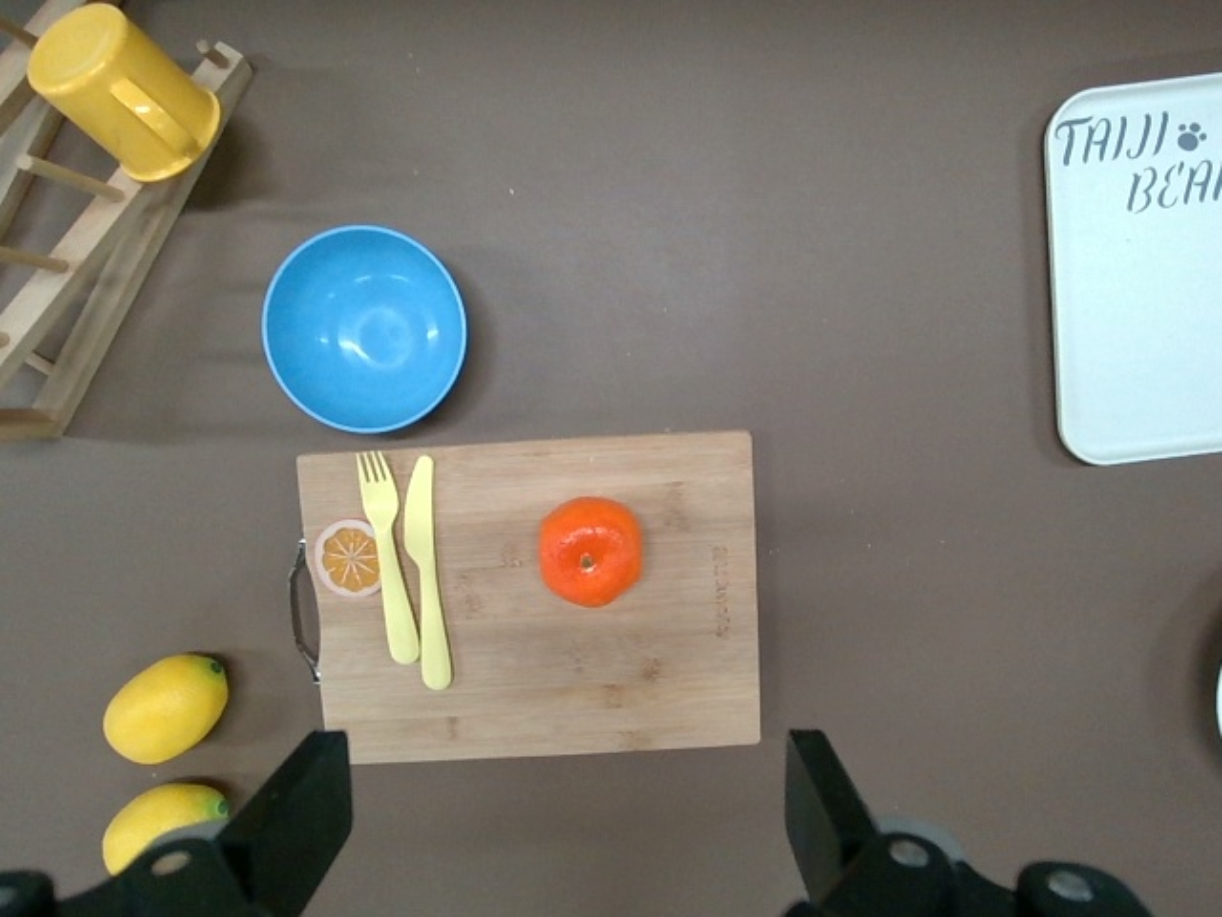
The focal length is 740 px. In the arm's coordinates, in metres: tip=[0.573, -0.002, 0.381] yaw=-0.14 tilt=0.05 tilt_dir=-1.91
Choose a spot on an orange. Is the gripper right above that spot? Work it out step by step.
Orange: at (592, 533)
Going straight down, the gripper lands at: (608, 480)
Offset right in the picture ≈ -0.010 m
Offset up in the picture ≈ -0.027 m
Picture right, in the arm's axes = (cos(yaw), sin(yaw)) = (cos(-0.14), sin(-0.14)) = (0.990, -0.140)
Picture up, in the arm's axes = (-sin(yaw), cos(yaw)) = (0.140, 0.990)
Move = offset right * picture right + offset up * picture up = -0.010 * (0.990, -0.140) + (-0.027) * (0.140, 0.990) = (-0.014, -0.025) m
New position = tip + move = (0.573, -0.002) + (-0.014, -0.025) = (0.559, -0.027) m
Length of the move = sqrt((-0.014)^2 + (-0.025)^2) = 0.029 m
Lined up (within 0.02 m)? 0.029 >= 0.02, so no
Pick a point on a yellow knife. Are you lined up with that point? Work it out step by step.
Yellow knife: at (417, 511)
Going straight down, the gripper lands at: (608, 480)
Offset right in the picture ≈ -0.140 m
Offset up in the picture ≈ -0.019 m
Picture right, in the arm's axes = (cos(yaw), sin(yaw)) = (cos(-0.14), sin(-0.14)) = (0.990, -0.140)
Picture up, in the arm's axes = (-sin(yaw), cos(yaw)) = (0.140, 0.990)
Move = offset right * picture right + offset up * picture up = -0.140 * (0.990, -0.140) + (-0.019) * (0.140, 0.990) = (-0.141, 0.001) m
New position = tip + move = (0.573, -0.002) + (-0.141, 0.001) = (0.432, -0.001) m
Length of the move = sqrt((-0.141)^2 + 0.001^2) = 0.141 m
Lined up (within 0.02 m)? 0.141 >= 0.02, so no
